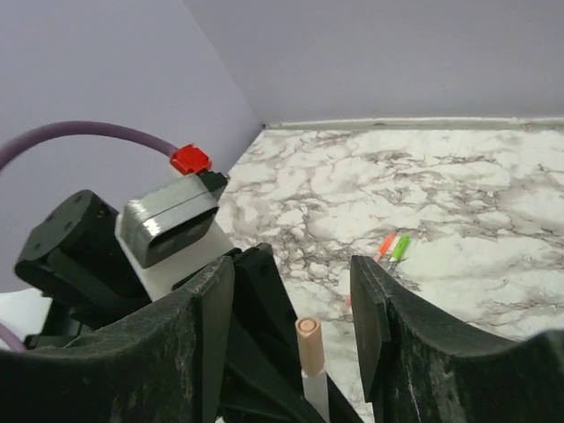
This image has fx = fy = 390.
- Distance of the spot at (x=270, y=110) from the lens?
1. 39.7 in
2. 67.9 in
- 1
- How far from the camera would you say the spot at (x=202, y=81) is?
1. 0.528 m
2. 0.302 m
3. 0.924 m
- 3
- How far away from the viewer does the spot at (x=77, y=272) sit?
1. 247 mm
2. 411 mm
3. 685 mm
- 1
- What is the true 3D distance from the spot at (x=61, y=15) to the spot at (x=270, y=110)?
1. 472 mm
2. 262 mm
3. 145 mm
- 1
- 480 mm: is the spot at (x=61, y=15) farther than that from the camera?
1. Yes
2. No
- 1
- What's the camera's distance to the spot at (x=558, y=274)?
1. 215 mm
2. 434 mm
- 2
